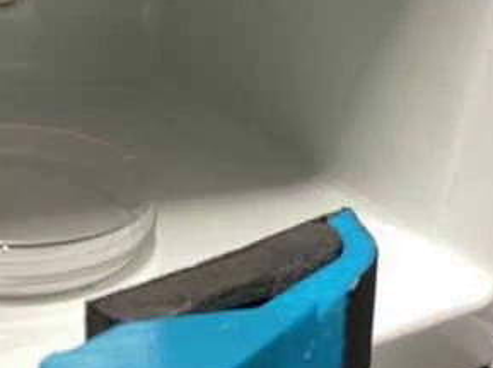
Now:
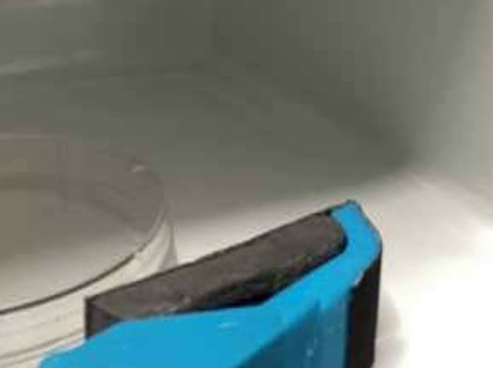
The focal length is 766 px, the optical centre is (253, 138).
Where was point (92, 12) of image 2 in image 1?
[57, 28]
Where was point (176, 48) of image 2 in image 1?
[123, 65]
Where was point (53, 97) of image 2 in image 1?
[24, 97]
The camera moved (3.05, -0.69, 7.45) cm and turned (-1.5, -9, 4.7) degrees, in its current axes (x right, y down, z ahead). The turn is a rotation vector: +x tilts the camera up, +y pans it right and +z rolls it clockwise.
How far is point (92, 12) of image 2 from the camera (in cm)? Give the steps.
In image 1: (57, 28)
Lens distortion: small
Corrected for the turn = (57, 28) rotated by (1.5, 9, -4.7) degrees = (172, 22)
Shift in x = 172 - 92 = 80 px
Pixels from centre = 172 - 253 = -81 px
Depth = (focal length * move right - pixels from centre * move ahead) / shift = (766 * 3.05 - (-81) * 7.45) / 80 = (2336.3 - (-603.45)) / 80 = 2939.75 / 80 = 36.7 cm
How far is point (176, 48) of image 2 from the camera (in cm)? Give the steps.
In image 1: (123, 65)
Lens distortion: small
Corrected for the turn = (123, 65) rotated by (1.5, 9, -4.7) degrees = (238, 52)
Shift in x = 238 - 176 = 62 px
Pixels from centre = 238 - 253 = -15 px
Depth = (focal length * move right - pixels from centre * move ahead) / shift = (766 * 3.05 - (-15) * 7.45) / 62 = (2336.3 - (-111.75)) / 62 = 2448.05 / 62 = 39.5 cm
